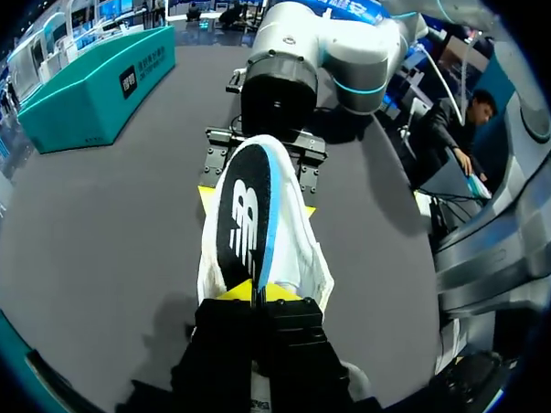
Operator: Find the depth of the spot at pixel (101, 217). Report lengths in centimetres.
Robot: About 18.3cm from the camera.
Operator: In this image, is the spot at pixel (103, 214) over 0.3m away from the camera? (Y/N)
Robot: N
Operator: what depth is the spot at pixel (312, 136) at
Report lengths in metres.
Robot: Around 0.195m.
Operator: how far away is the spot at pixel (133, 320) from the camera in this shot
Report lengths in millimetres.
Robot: About 142mm from the camera.
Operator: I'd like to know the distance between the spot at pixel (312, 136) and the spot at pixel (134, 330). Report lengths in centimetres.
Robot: 29.1cm
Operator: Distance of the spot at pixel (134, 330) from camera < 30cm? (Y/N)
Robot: Y
